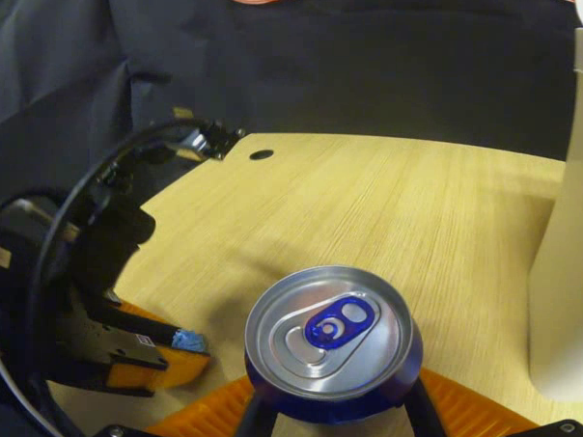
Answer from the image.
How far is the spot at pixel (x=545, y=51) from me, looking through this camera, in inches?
11.0 in

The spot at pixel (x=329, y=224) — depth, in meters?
0.410 m

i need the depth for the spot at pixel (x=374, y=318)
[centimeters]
9.7 cm

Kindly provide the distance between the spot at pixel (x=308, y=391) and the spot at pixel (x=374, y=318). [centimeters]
3.6 cm

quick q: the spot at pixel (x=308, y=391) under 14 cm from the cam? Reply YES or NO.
YES

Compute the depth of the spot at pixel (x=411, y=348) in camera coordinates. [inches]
3.6 in

